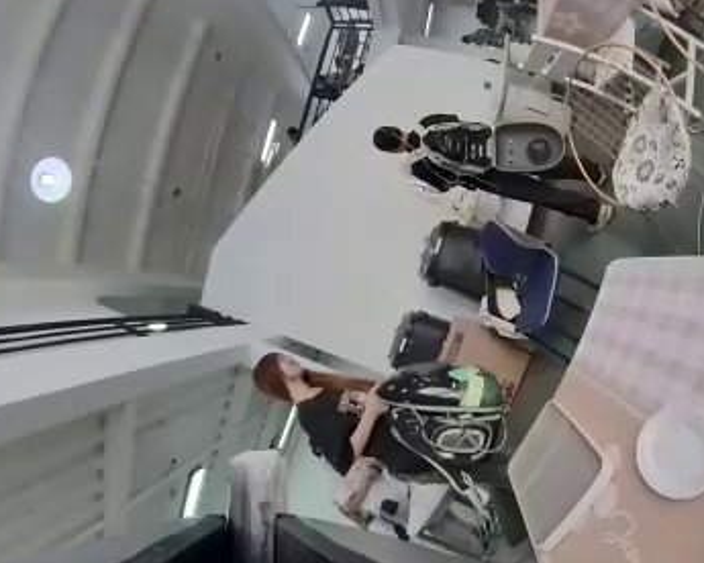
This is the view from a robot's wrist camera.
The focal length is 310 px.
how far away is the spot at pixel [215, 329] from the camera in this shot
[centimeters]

I'd estimate 252.2 cm.

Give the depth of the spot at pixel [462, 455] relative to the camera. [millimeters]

I'd estimate 826 mm.

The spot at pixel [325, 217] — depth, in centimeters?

I'd say 329.5 cm.

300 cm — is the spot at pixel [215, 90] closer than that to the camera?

no

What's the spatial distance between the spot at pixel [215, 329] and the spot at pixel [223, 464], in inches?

I'd say 72.9 in.

